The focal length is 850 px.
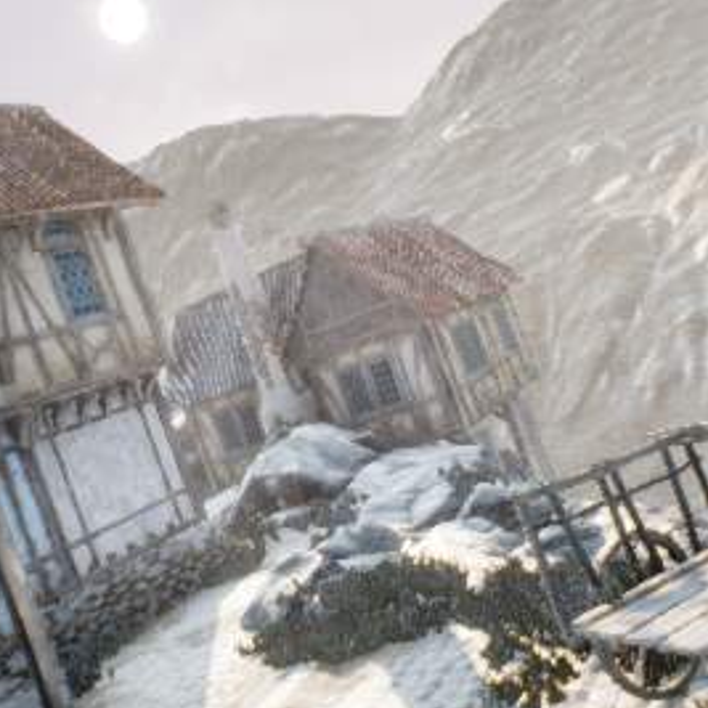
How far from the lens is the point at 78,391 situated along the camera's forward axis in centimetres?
1379

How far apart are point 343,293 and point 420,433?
414 centimetres

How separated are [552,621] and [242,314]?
1643 centimetres

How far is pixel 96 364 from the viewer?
46.2ft

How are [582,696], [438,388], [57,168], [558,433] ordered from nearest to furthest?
1. [582,696]
2. [57,168]
3. [438,388]
4. [558,433]

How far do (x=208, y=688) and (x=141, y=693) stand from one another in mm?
1177

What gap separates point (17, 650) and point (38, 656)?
1.82ft

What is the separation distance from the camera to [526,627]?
8.12 metres

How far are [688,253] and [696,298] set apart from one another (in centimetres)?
579

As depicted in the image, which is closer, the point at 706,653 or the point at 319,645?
the point at 706,653

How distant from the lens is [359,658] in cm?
916

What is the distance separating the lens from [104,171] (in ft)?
51.9

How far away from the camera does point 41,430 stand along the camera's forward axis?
13569mm

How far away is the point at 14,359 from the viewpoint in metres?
12.9

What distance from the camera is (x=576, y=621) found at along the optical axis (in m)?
5.76

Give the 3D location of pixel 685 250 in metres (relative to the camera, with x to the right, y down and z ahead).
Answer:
(20.14, -6.41, 53.96)

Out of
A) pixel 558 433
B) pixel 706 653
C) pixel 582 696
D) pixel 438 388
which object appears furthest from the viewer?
pixel 558 433

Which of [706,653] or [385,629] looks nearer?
[706,653]

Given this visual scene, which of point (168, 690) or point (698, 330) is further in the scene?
point (698, 330)

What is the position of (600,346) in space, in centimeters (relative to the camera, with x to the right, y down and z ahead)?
(1387, -49, 4982)

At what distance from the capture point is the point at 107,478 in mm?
14351

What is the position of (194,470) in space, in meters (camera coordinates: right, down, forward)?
(-5.46, 3.93, 28.37)

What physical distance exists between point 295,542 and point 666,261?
143 feet
